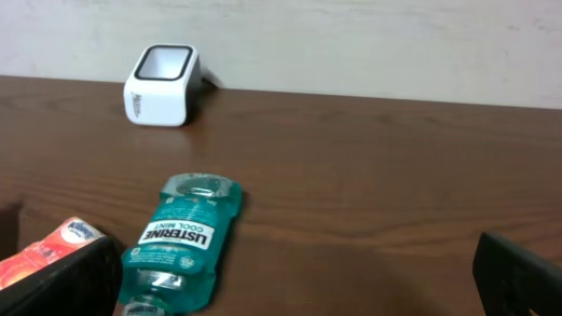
(1) The gripper needs to line up with the snack bag located at (74, 234); what side-to-side move does that take in mm? Reply in plain English.
Solution: 175 millimeters to the left, approximately.
(2) The small white barcode scanner located at (163, 82) on the left side of the tool? Reply YES or NO.
Solution: YES
(3) Robot self-check: advance 300 millimeters in gripper direction; still short of the small white barcode scanner located at (163, 82)? Reply YES or NO.
Solution: YES
(4) With 68 millimeters more along my pointing direction, would I still be short of the snack bag located at (74, 234)? Reply YES or NO.
Solution: YES
